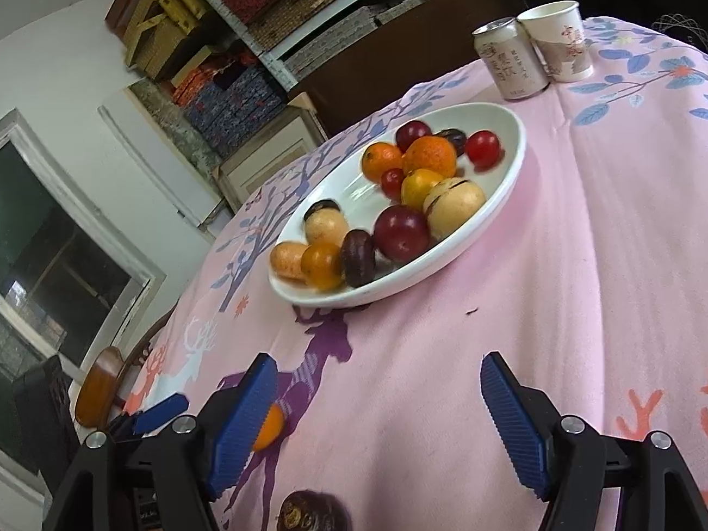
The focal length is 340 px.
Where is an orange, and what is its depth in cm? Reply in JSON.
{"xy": [379, 158], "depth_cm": 31.3}
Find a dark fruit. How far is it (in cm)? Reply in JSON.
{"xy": [401, 234], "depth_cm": 21.3}
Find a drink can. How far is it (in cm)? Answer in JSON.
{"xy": [503, 48], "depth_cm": 27.9}
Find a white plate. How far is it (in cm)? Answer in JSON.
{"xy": [361, 199], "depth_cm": 35.4}
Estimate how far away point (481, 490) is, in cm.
11.4
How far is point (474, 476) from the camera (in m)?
0.121
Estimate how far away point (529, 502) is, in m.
0.099
